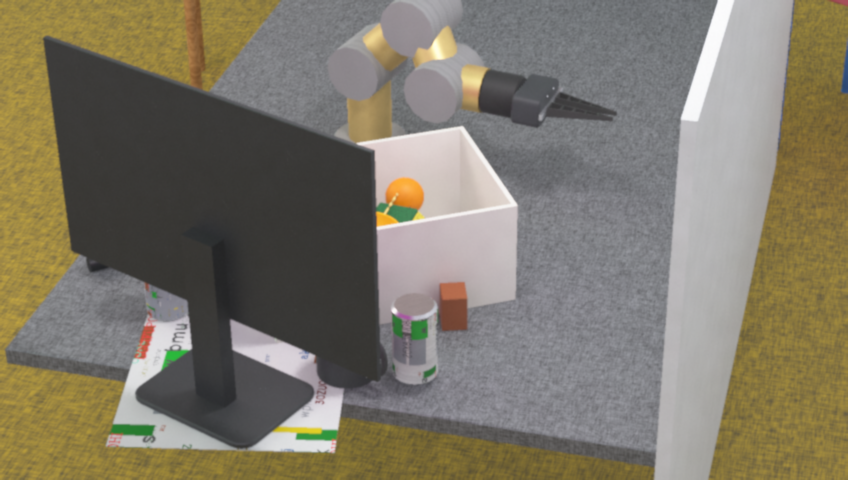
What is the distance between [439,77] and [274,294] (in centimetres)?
64.6

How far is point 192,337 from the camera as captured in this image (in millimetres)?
2560

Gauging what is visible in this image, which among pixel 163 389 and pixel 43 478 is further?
pixel 43 478

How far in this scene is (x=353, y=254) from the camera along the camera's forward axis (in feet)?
7.621

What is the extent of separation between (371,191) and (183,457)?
1383mm

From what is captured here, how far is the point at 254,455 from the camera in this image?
3492 mm

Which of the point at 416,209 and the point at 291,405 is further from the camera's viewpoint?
the point at 416,209

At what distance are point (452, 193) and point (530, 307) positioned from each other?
28.7 centimetres

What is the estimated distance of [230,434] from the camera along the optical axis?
2.537 m

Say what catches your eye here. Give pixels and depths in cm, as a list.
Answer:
- block (453, 306): 273.8 cm
- monitor (220, 232): 246.2 cm

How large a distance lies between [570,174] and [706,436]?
1.705 ft

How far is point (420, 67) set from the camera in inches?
117.15

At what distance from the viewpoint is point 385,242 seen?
2702 millimetres

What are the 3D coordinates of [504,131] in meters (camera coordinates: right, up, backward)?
(0.145, 0.195, -3.287)

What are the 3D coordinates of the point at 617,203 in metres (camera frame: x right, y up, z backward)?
(0.325, 0.061, -3.072)

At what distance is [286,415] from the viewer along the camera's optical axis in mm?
2574

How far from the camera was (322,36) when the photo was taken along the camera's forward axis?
11.888 ft

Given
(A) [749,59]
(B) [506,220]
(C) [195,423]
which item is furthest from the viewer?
(A) [749,59]
